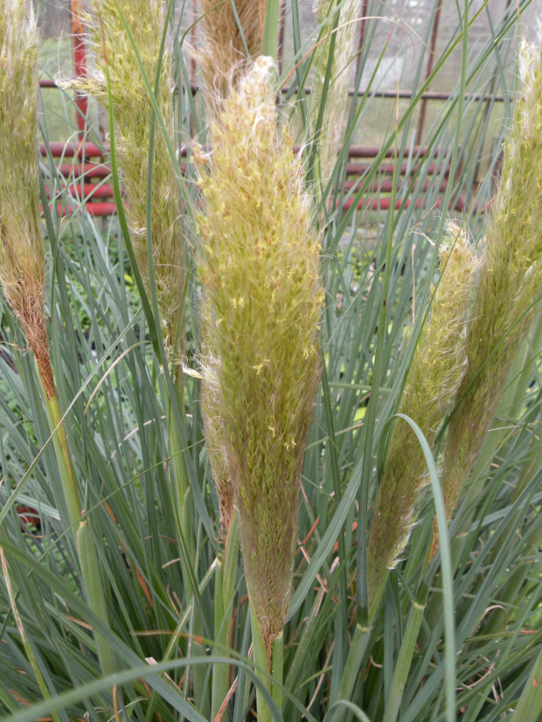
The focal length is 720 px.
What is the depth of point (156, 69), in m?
0.593
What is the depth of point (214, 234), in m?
0.458
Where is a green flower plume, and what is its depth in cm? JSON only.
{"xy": [261, 328], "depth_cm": 46.8}
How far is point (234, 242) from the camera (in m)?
0.452
